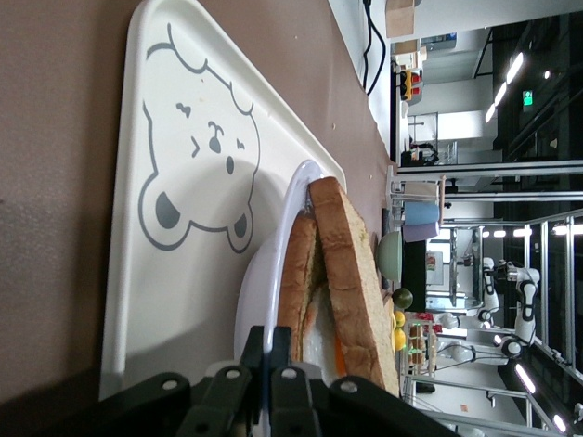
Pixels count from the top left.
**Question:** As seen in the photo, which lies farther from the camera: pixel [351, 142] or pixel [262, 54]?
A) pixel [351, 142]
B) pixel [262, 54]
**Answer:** A)

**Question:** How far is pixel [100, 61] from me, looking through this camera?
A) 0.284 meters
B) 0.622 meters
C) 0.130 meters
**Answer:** C)

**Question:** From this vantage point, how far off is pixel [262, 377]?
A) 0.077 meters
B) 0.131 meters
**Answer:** B)

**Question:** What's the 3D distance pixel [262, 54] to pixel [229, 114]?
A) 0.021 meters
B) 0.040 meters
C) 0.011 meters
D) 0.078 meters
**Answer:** D)

